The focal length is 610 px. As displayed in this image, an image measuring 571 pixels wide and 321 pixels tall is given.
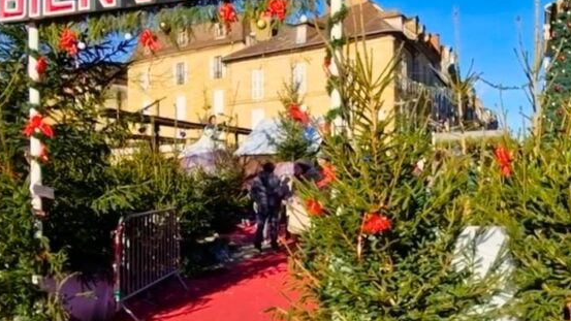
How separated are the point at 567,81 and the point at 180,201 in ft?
25.3

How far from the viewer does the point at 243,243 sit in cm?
1306

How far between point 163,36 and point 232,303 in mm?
3450

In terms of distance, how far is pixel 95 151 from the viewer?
663 centimetres

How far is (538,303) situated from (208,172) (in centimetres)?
1080

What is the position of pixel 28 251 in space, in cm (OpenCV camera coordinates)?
(-227, 80, 575)

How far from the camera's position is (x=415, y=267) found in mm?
4200

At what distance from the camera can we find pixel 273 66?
40.7m

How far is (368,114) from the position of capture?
14.0 ft

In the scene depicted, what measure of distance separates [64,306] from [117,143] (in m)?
1.70

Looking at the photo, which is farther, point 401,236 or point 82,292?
point 82,292

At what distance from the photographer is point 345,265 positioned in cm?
430

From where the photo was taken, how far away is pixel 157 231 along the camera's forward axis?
7.98 meters

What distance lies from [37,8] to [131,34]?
0.89 m

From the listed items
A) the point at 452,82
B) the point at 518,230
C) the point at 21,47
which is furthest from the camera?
the point at 21,47

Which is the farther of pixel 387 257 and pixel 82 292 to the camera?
pixel 82 292

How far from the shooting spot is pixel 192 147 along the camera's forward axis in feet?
61.1

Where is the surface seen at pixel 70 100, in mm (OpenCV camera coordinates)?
(-2139, -610, 6394)

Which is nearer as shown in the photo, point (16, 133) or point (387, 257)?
point (387, 257)

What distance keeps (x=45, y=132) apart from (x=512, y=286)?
14.1 feet

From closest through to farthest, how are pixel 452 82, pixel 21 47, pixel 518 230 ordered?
pixel 518 230 < pixel 452 82 < pixel 21 47

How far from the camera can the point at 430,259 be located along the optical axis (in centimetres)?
419

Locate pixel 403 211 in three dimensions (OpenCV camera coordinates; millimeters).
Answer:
(819, 350, 4173)
